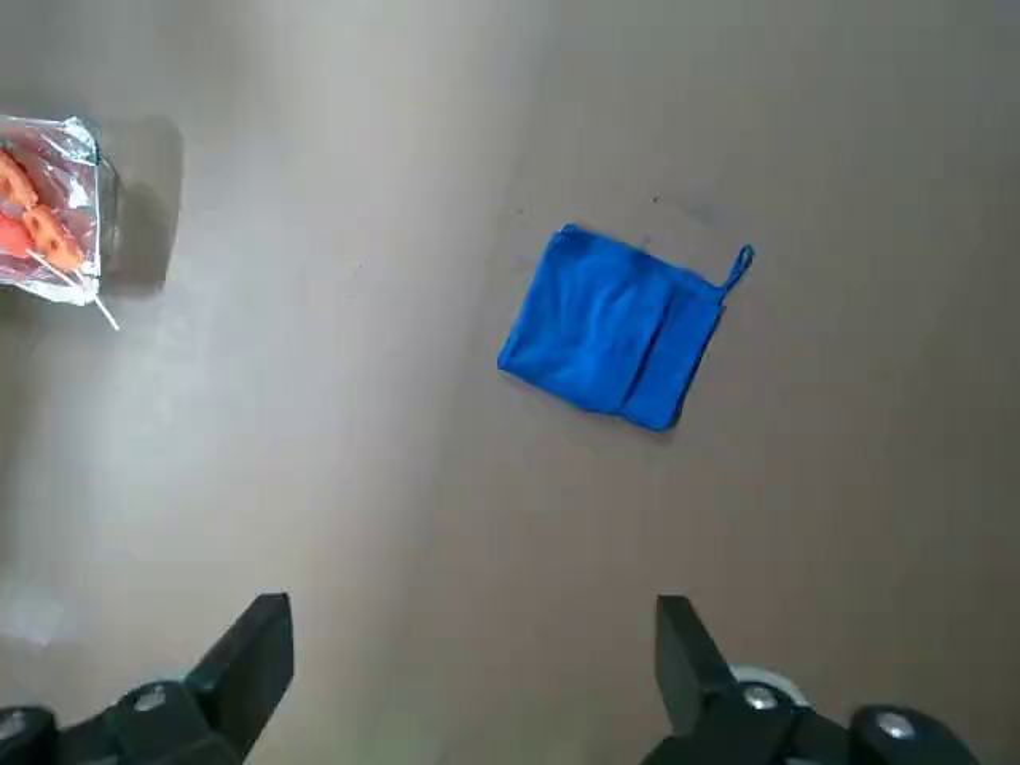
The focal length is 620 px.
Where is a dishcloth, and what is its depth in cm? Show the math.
Position in the image: (614, 327)
Endpoints: (536, 267), (706, 347)
Apparent span = sqrt((706 - 536)^2 + (347 - 267)^2) = 188 px
True span ≈ 17.3 cm
Depth = focal length * true span / apparent span = 620 * 17.3 / 188 = 57.1 cm
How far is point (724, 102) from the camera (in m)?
0.541
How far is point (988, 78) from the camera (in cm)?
53.1
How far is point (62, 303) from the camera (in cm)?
58.6
